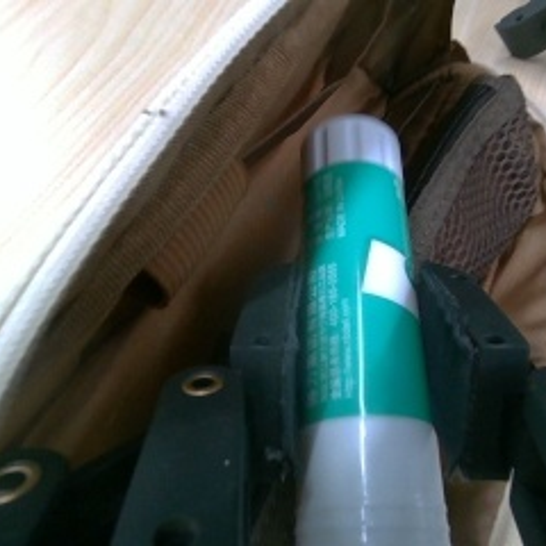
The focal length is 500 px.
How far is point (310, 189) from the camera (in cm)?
12.1
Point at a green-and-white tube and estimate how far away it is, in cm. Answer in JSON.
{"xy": [369, 501], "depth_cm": 7.6}
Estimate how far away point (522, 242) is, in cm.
17.4
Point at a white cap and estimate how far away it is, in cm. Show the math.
Location: (353, 137)
Edges: (305, 147), (396, 145)
Apparent size = √((396 − 305)² + (147 − 145)²) = 91 px
Real size ≈ 2.4 cm
Distance = focal length × real size / apparent size = 500 × 2.4 / 91 = 13.2 cm
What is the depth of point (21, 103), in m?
0.222
